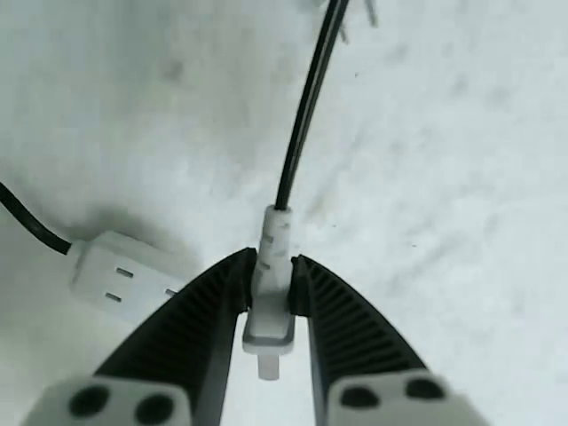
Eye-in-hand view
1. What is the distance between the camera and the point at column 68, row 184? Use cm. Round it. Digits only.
17
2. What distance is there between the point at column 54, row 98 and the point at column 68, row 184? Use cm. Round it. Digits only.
4
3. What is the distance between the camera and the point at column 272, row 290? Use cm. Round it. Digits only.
12
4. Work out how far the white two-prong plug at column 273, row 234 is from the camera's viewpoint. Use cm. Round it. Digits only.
12
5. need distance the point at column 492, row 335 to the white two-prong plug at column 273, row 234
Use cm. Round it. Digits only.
14
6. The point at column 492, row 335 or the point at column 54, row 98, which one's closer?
point at column 54, row 98
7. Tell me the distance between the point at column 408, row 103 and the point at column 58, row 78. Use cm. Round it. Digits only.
14
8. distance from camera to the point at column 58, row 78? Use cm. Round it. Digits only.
16
